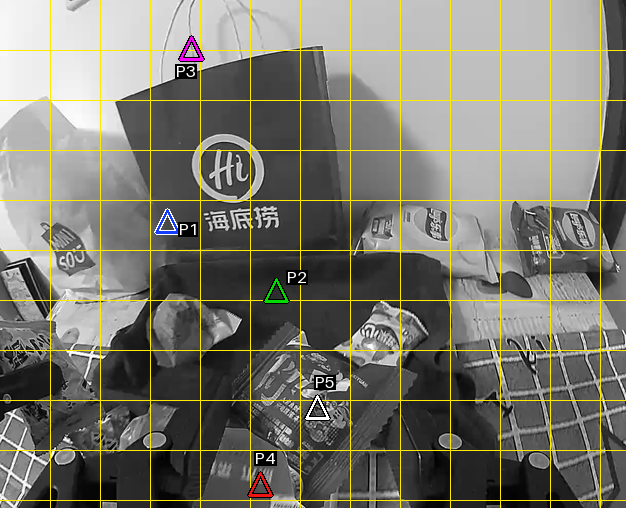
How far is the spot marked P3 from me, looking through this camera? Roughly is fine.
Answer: Around 34 centimetres.
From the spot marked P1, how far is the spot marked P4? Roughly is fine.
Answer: Around 34 centimetres.
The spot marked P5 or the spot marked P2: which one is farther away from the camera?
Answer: The spot marked P2.
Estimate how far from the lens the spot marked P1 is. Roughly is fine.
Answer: Around 38 centimetres.
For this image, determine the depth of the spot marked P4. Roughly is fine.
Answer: Around 16 centimetres.
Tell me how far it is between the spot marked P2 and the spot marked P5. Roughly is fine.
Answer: Around 29 centimetres.
